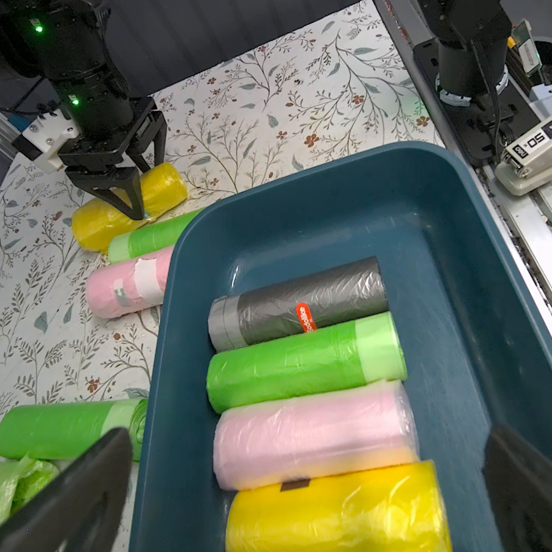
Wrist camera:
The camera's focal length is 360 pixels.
Input: Moving the yellow roll at (374, 515) the greatest distance sideways to touch a side border, which border, right or left, would it touch?
Output: left
Input: If the photo were flipped upside down, which of the pink roll at (345, 431) or the yellow roll at (374, 515) would end up nearer the bottom edge?
Output: the pink roll
Input: Would a gripper starting at the left edge of the image have more or less risk of hitting the yellow roll at (374, 515) than one at the right edge?
Output: less
